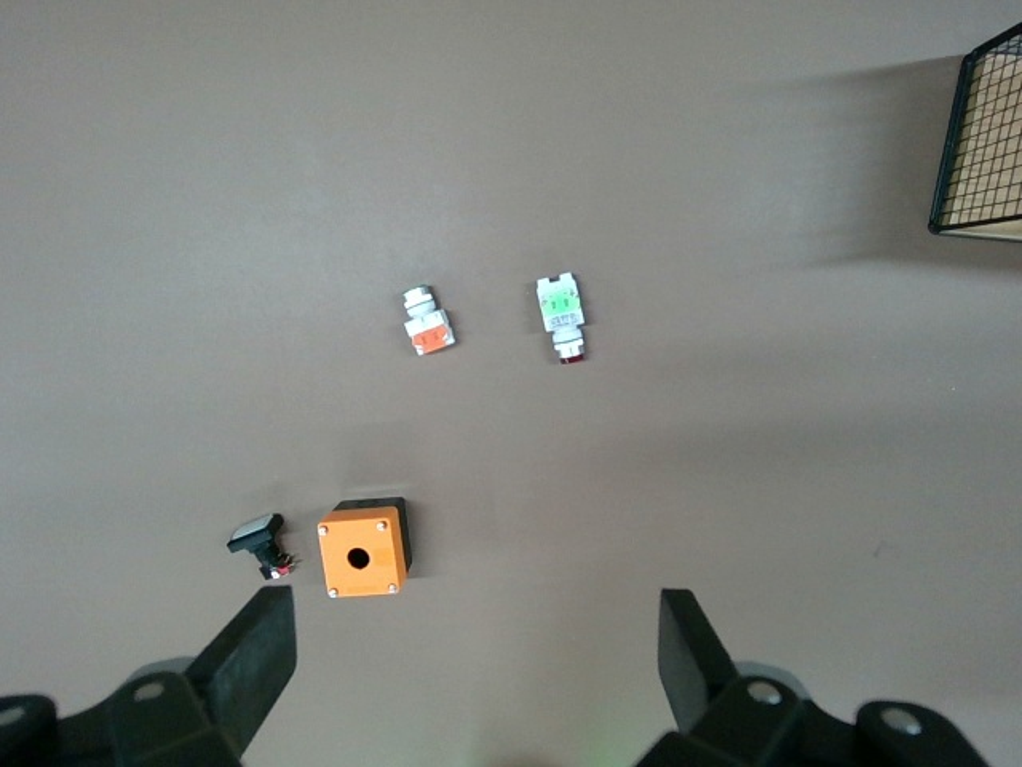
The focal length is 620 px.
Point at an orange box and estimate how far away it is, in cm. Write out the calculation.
Location: (363, 536)
Edge pixels: (361, 501), (368, 595)
Size in the image = √((368 - 361)² + (595 - 501)²) = 94 px
Actual size ≈ 9.2 cm
Distance from the camera = focal length · actual size / size in the image = 620 · 9.2 / 94 = 60.7 cm
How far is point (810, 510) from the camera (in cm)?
63.0
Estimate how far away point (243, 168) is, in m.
0.598
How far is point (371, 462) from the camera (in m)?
0.642
